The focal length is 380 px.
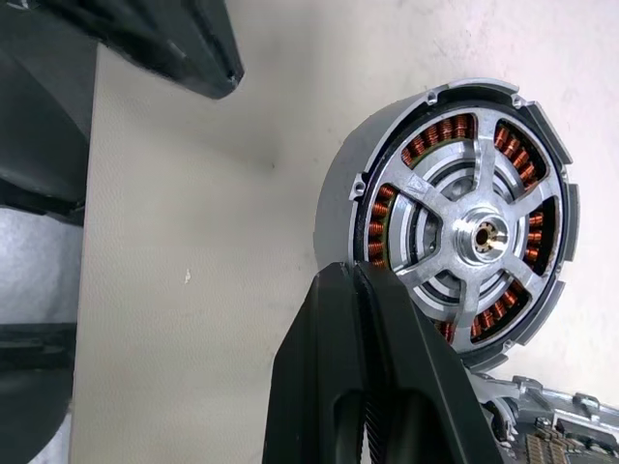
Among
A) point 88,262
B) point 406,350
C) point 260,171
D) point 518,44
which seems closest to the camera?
point 406,350

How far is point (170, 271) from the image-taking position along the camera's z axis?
11.3cm

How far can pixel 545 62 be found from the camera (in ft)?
0.63

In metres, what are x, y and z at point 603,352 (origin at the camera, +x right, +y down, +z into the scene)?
(0.156, 0.063, 0.197)

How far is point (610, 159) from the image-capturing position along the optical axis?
21.0cm

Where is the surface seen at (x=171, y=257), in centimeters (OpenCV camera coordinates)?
(-4.0, 0.7, 11.4)

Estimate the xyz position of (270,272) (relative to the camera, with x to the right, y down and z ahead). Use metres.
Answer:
(-0.011, 0.013, 0.125)

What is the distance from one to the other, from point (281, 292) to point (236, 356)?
0.03 metres

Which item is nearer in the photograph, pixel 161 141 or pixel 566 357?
pixel 161 141

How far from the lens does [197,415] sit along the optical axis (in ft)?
0.37

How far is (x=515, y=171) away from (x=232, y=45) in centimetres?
8.6

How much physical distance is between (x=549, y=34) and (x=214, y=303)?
21.2 cm

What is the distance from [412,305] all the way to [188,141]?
0.08 meters

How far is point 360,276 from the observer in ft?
0.28

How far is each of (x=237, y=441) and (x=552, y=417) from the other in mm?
92

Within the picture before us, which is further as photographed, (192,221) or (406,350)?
(192,221)

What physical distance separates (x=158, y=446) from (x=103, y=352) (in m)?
0.03

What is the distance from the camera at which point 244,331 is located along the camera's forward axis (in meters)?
0.12

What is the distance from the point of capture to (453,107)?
0.339ft

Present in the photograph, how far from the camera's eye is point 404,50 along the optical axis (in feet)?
0.50

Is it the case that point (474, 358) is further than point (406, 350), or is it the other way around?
point (474, 358)

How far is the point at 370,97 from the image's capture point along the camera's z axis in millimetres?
145

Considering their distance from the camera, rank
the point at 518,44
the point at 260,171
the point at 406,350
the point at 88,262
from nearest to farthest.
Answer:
1. the point at 406,350
2. the point at 88,262
3. the point at 260,171
4. the point at 518,44
